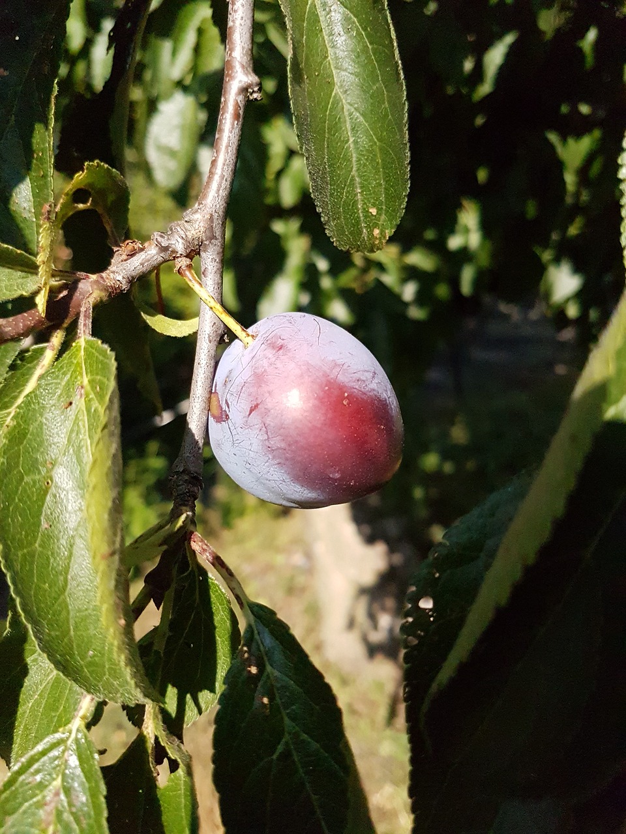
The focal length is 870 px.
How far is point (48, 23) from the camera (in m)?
0.19
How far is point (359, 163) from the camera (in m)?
0.18
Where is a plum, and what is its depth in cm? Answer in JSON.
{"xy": [304, 414], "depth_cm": 17.0}
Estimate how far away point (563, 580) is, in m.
0.12
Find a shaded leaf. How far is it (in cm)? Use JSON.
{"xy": [193, 646], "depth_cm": 17.5}
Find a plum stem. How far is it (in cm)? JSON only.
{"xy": [214, 304], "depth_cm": 17.2}
